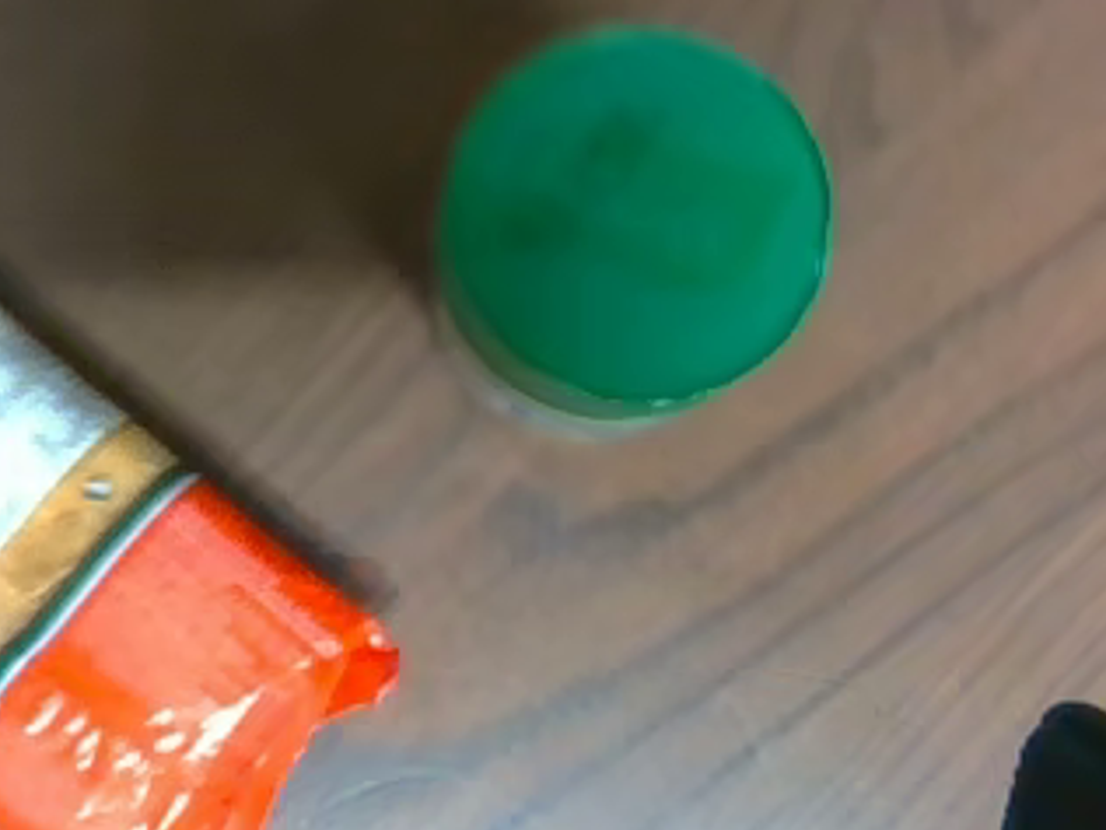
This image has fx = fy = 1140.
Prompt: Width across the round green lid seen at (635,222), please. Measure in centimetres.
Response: 6.5

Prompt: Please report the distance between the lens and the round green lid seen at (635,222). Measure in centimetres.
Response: 18.9

